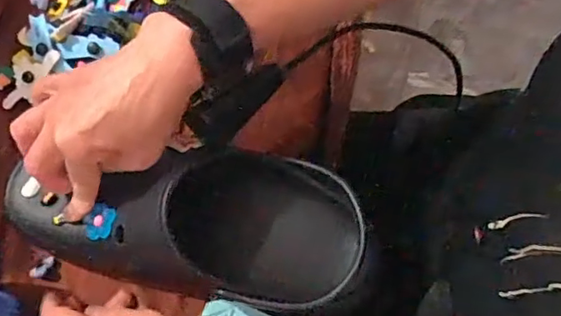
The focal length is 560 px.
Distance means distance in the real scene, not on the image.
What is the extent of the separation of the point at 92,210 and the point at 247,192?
110 millimetres

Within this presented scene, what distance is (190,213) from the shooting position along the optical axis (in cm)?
39.3

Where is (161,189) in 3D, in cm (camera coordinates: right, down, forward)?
(-8.2, 2.2, 38.5)

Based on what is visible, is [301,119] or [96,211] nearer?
[96,211]

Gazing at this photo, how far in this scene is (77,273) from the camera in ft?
1.432

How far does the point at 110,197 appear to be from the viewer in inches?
15.17

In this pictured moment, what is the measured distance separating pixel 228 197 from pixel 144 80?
4.19 inches

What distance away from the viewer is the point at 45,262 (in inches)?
17.06

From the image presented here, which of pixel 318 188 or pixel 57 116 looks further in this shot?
pixel 318 188

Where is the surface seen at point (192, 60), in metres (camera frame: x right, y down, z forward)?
(-0.053, -0.059, 0.341)

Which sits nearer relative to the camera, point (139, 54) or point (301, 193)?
point (139, 54)

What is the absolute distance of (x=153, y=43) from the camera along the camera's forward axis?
1.111ft

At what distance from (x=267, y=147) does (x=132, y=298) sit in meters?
0.163

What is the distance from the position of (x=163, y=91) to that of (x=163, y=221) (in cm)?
9.6

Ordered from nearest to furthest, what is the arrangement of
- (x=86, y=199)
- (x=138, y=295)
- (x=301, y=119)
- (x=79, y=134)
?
1. (x=79, y=134)
2. (x=86, y=199)
3. (x=138, y=295)
4. (x=301, y=119)

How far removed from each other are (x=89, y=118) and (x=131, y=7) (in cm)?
18.8

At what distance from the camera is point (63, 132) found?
13.15 inches

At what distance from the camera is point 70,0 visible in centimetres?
51.8

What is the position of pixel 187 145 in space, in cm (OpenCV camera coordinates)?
(-6.5, -0.9, 39.2)

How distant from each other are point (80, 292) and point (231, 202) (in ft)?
0.476

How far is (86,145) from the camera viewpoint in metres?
0.336

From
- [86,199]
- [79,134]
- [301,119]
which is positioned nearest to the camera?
[79,134]

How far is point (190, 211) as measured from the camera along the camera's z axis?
392mm
